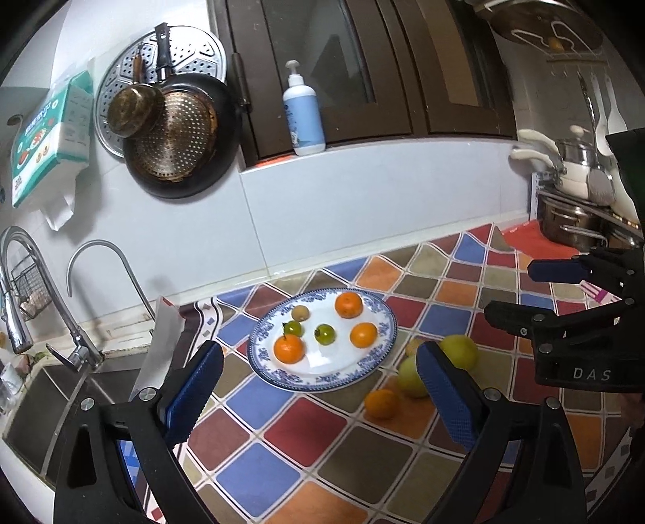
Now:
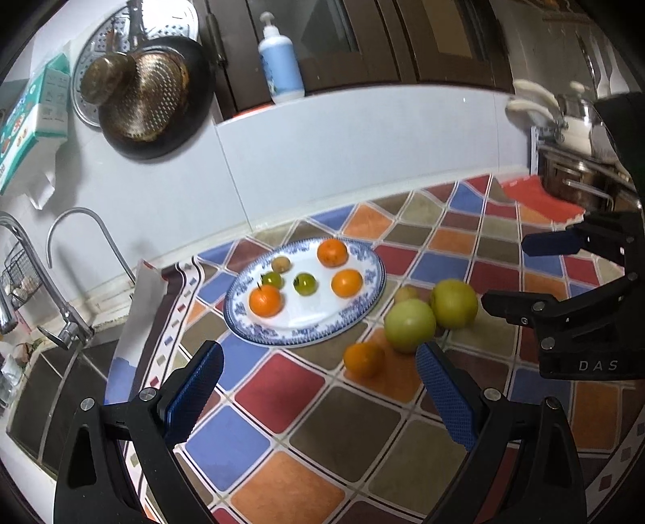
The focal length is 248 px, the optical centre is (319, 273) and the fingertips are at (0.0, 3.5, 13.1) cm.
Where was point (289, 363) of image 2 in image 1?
[313, 406]
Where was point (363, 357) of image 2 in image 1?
[379, 401]
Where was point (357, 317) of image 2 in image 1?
[374, 366]
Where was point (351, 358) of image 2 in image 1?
[369, 403]
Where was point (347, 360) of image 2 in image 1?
[366, 404]
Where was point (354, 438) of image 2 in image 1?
[373, 469]
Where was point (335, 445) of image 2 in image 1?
[357, 474]
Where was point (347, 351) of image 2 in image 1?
[366, 396]
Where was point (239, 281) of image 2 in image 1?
[260, 326]
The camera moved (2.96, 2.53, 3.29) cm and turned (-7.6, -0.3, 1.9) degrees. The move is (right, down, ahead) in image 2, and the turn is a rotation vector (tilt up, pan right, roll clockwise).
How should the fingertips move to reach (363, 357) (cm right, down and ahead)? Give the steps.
In image 1: (379, 401)
Lens distortion: too large to triangulate
Estimated depth ≈ 19.6 cm
Right of the camera ≈ 3.6 cm
Down from the camera ≈ 7.0 cm
Offset = (right, down, depth) - fingertips = (3.6, 7.0, 19.6) - (0.0, 3.5, 13.1) = (3.6, 3.5, 6.5) cm
Between the fingers? no
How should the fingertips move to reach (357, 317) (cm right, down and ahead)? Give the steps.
In image 1: (374, 366)
Lens distortion: too large to triangulate
Estimated depth ≈ 25.3 cm
Right of the camera = (x - centre x) * depth / focal length = (357 - 319) * 25.3 / 248 = 3.9 cm
Down from the camera = (y - centre y) * depth / focal length = (317 - 273) * 25.3 / 248 = 4.5 cm
Offset = (right, down, depth) - fingertips = (3.9, 4.5, 25.3) - (0.0, 3.5, 13.1) = (3.9, 1.0, 12.2) cm
Between the fingers? no
